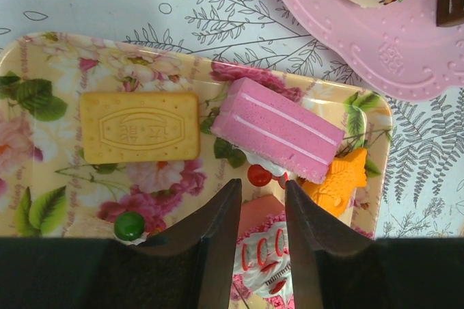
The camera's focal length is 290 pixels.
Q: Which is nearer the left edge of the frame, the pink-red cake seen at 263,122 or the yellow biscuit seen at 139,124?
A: the yellow biscuit
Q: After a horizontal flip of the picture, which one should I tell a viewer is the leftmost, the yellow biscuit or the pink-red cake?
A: the pink-red cake
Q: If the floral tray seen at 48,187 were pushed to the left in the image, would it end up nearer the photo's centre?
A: no
